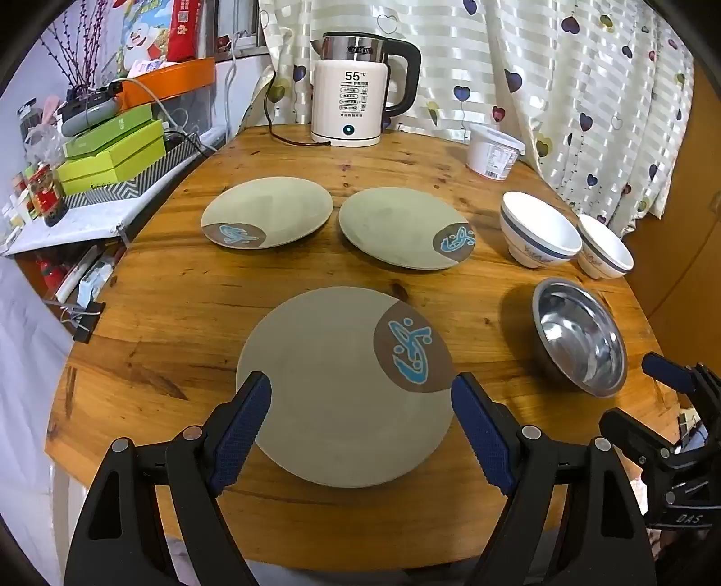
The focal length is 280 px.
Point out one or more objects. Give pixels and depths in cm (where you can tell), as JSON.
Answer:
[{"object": "steel bowl", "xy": [581, 335], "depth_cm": 21.9}, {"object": "lidded plastic tub", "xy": [493, 150], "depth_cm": 40.7}, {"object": "round wooden table", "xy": [180, 315], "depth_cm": 20.7}, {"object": "blue band", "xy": [529, 240]}, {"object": "white electric kettle", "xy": [355, 89], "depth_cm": 38.5}]

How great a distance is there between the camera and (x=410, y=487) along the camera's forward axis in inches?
5.67

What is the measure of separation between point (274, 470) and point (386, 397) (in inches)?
3.51

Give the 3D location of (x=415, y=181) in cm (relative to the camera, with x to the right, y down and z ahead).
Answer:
(8.9, -18.8, 39.6)

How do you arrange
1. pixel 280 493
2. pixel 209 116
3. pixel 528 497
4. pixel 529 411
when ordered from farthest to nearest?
pixel 209 116 → pixel 529 411 → pixel 280 493 → pixel 528 497

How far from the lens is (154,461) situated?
0.056 m

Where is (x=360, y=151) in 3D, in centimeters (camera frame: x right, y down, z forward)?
(0.4, -27.9, 46.0)

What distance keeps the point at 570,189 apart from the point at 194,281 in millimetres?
1107

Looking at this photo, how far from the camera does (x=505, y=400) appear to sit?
7.30 inches

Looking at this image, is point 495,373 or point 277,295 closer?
point 495,373

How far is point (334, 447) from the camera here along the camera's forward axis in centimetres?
15.2

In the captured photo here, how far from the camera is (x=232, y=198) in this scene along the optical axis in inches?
11.71

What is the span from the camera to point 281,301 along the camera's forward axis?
22.7cm

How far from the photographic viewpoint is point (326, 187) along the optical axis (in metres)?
0.354

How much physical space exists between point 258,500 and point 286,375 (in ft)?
0.291

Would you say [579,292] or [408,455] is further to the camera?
[579,292]

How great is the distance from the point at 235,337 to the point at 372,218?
7.50 inches

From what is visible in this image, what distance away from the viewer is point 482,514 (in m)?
0.130
